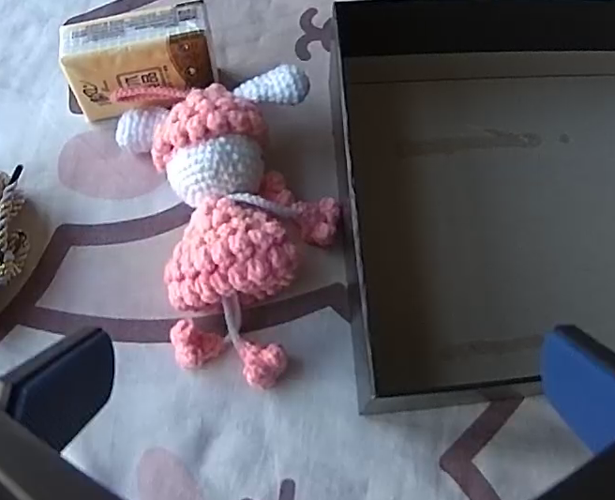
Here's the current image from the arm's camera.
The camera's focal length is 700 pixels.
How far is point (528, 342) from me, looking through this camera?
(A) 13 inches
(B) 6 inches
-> A
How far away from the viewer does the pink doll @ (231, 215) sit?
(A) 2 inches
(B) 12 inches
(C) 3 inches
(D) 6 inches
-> B
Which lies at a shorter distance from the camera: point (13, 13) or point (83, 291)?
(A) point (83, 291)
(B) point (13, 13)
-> A
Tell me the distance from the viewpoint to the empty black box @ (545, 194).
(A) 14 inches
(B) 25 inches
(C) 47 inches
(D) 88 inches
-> A
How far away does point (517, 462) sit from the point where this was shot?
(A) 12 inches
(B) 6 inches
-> A
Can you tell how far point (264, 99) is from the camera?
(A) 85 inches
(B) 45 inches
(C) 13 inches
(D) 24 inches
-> C
